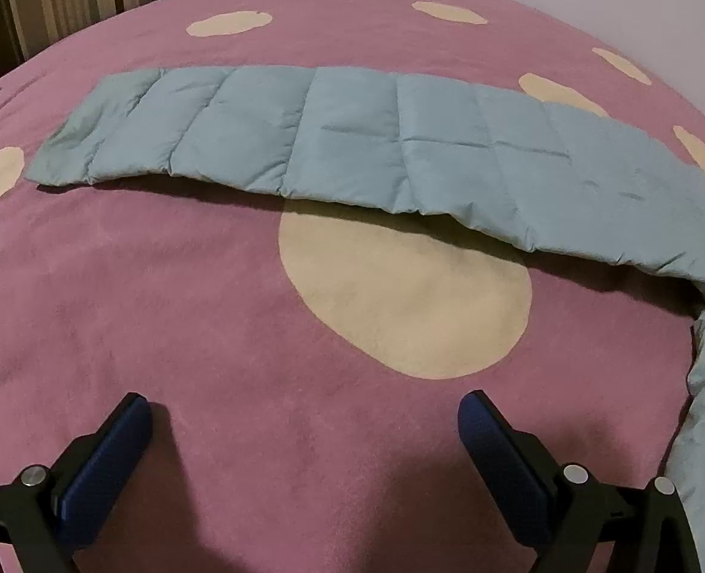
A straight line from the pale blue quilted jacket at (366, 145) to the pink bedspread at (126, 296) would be 5.0 inches long.
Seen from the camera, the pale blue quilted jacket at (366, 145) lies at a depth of 6.7 inches.
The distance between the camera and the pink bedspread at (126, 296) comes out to 4.9 inches.
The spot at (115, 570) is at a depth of 2.7 inches.
